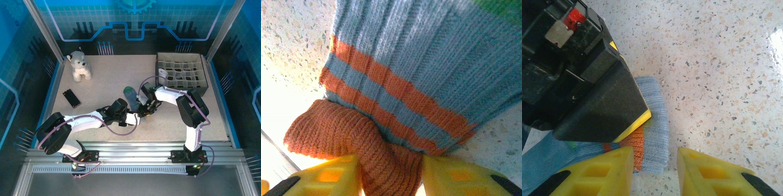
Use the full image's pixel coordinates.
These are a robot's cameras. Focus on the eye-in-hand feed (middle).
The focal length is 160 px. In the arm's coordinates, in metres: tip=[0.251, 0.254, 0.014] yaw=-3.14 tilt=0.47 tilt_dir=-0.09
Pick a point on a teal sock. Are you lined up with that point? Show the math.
Teal sock: pixel (424, 61)
Where the gripper would land: (394, 159)
Error right in the picture ~ 0.014 m
Error up in the picture ~ 0.057 m
Picture right, in the arm's axes = (cos(yaw), sin(yaw)) = (cos(-3.14), sin(-3.14)) = (-1.000, -0.002)
Picture up, in the arm's axes = (-sin(yaw), cos(yaw)) = (0.002, -1.000)
Move = error right * picture right + error up * picture up = 0.014 * (-1.000, -0.002) + 0.057 * (0.002, -1.000) = (-0.014, -0.057) m
Target = tip + move = (0.251, 0.254) + (-0.014, -0.057) = (0.237, 0.197) m
Distance to move = sqrt((-0.014)**2 + (-0.057)**2) = 0.059 m
Lined up (within 0.02 m)? 0.059 >= 0.02, so no
